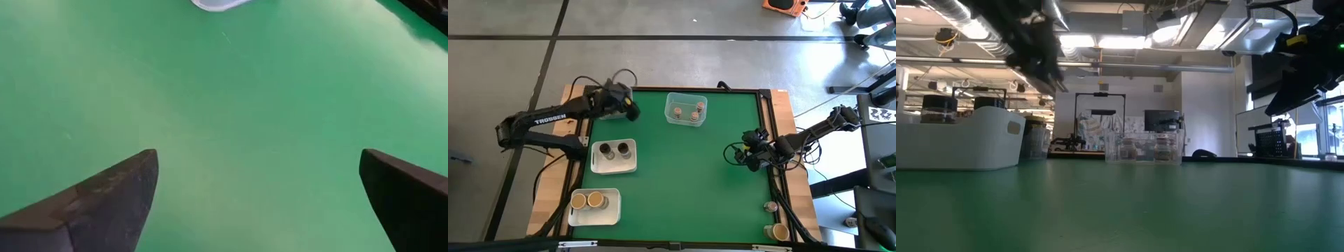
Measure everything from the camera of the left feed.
What depth would a depth sensor at the camera report for the bare mat at pixel [260, 186]?

21.2 cm.

What depth would a depth sensor at the camera report for the surface at [315, 58]?

26.7 cm.

What depth would a depth sensor at the camera report for the surface at [82, 78]?

23.5 cm.

What depth would a depth sensor at the camera report for the surface at [386, 117]?

24.7 cm.

What depth would a depth sensor at the camera report for the surface at [243, 150]?

22.2 cm.

